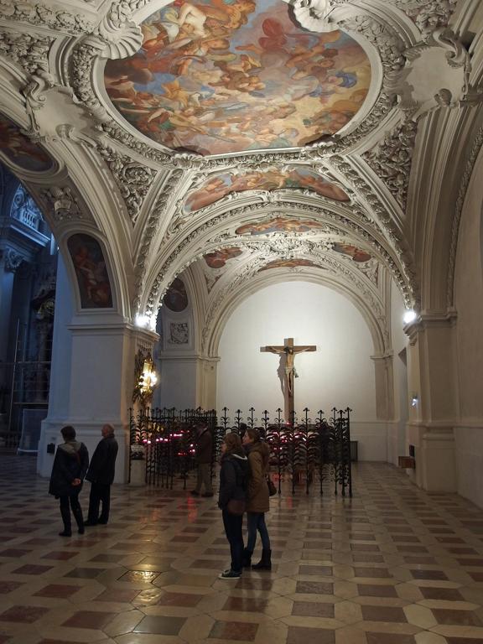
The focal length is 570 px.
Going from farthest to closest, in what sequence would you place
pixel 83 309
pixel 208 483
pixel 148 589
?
pixel 83 309 → pixel 208 483 → pixel 148 589

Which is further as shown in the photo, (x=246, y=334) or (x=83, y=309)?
(x=246, y=334)

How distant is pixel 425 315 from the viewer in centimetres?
1210

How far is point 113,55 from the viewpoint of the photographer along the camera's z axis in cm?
800

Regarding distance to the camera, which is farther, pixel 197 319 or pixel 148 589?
pixel 197 319

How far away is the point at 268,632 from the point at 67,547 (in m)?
3.33

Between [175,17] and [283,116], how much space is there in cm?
307

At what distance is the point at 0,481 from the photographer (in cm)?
1215

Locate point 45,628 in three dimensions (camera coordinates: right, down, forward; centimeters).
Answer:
(-141, 220, 407)

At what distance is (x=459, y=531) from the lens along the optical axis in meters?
7.61

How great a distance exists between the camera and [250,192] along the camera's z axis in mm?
13641

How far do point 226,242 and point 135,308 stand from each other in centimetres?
436

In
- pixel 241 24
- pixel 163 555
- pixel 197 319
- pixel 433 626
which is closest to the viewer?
pixel 433 626

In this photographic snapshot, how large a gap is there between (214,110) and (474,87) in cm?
413

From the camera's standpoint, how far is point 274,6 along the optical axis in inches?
283

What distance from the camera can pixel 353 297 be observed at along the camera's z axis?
20781 mm

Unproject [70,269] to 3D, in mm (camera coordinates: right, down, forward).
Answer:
(-4038, -1234, 13359)

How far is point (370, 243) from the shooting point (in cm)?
1426

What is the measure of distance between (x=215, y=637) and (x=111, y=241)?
32.9 ft

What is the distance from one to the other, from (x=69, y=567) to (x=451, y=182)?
9.17 m

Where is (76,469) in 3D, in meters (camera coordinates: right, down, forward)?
(-2.03, 1.82, 7.00)

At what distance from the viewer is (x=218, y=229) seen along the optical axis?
49.6 feet

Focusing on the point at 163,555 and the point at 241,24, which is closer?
the point at 163,555
